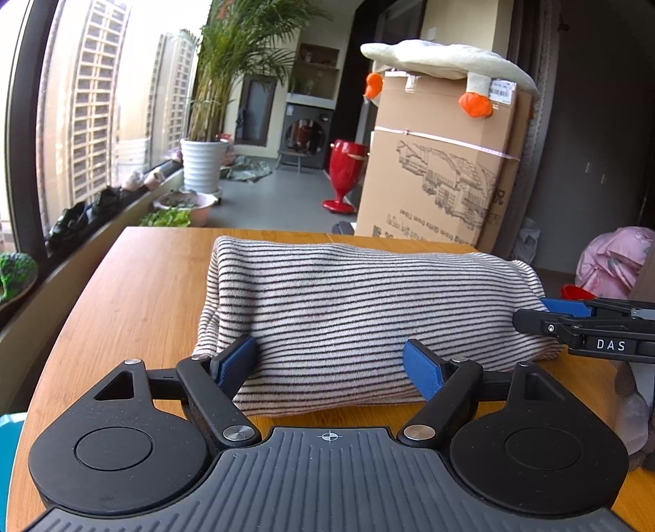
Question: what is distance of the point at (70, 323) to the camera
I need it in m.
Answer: 0.170 m.

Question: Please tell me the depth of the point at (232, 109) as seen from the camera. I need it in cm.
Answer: Roughly 340.2 cm from the viewpoint.

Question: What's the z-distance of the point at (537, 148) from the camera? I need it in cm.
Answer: The depth is 108.7 cm.

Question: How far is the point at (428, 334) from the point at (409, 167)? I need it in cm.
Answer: They're about 83.5 cm apart.

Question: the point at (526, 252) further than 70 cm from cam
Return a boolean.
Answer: true

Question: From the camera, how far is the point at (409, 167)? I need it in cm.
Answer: Its depth is about 89.8 cm.

